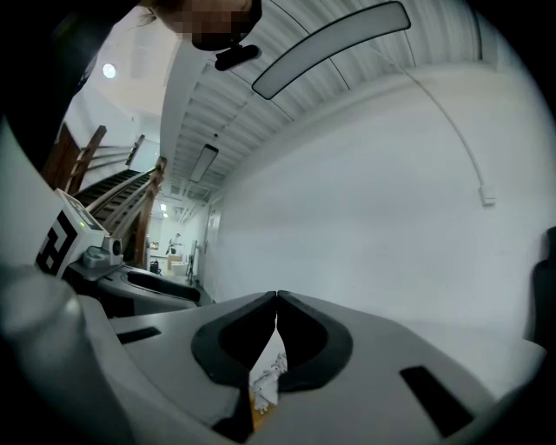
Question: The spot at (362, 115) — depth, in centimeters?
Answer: 75 centimeters.

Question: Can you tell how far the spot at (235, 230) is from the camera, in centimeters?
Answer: 177 centimeters.

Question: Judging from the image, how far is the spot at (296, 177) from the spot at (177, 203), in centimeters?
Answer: 442 centimeters.

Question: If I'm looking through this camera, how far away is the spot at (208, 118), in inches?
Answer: 52 inches.

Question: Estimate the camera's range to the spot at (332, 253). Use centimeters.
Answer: 76 centimeters.

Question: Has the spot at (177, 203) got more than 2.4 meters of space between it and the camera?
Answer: Yes.

